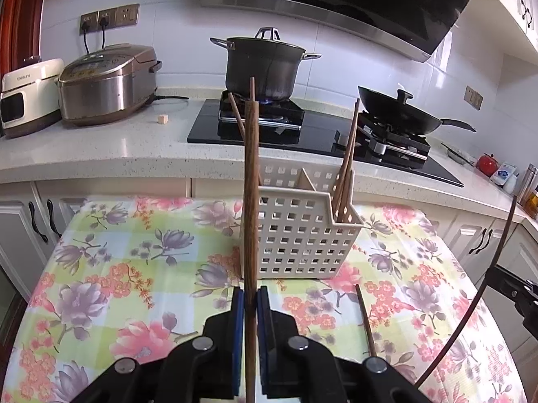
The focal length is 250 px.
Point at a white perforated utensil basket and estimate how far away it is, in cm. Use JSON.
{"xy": [300, 239], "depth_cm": 30.1}
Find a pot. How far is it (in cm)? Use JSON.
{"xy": [272, 61], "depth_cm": 49.5}
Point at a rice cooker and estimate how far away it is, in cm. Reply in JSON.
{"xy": [112, 82], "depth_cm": 46.0}
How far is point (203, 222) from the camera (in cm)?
42.6
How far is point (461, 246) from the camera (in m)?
0.68
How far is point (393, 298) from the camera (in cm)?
34.3
